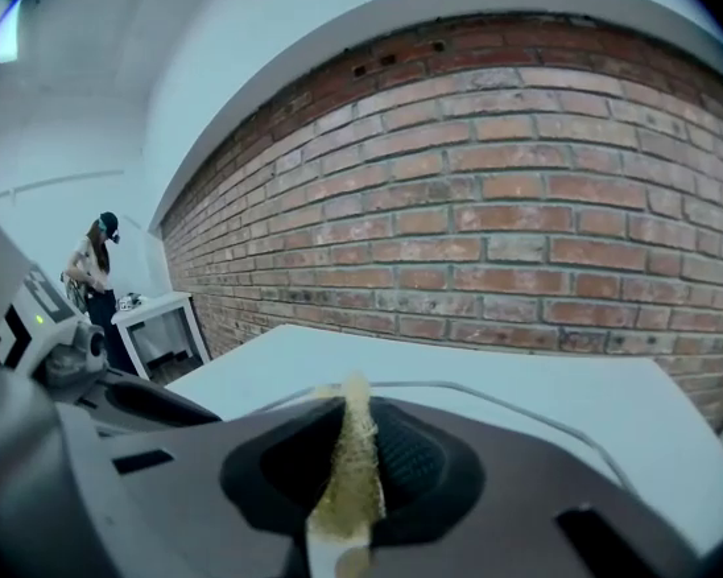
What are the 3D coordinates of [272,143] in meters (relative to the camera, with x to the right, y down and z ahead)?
(-0.278, -0.462, 0.521)

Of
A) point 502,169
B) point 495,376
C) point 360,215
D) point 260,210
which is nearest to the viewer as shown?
point 495,376

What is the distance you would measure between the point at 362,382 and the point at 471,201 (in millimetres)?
375

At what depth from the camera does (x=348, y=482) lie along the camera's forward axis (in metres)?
0.076

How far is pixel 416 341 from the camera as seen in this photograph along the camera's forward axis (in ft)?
1.500

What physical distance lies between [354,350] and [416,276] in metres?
0.204

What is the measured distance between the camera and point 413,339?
0.460 metres

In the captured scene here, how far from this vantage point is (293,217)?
1.800 feet

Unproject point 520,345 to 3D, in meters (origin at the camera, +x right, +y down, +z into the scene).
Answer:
(0.334, 0.115, 0.344)

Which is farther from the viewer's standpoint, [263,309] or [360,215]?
[263,309]

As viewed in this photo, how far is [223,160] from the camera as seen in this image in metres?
0.662

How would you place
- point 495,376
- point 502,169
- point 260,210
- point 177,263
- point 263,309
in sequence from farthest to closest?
1. point 177,263
2. point 263,309
3. point 260,210
4. point 502,169
5. point 495,376

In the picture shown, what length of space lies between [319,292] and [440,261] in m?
0.337

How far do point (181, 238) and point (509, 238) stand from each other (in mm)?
1745

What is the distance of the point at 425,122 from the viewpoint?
0.329m

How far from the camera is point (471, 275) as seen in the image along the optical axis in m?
0.368

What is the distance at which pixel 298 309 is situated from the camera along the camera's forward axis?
0.630 m

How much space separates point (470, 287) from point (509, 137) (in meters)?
0.299

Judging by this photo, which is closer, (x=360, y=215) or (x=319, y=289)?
(x=360, y=215)

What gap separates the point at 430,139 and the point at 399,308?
1.213 feet

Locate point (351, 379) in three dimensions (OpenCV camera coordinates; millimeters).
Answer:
(-6, 58, 120)

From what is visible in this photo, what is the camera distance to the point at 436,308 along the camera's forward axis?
0.419 metres

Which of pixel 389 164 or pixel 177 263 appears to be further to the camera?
pixel 177 263
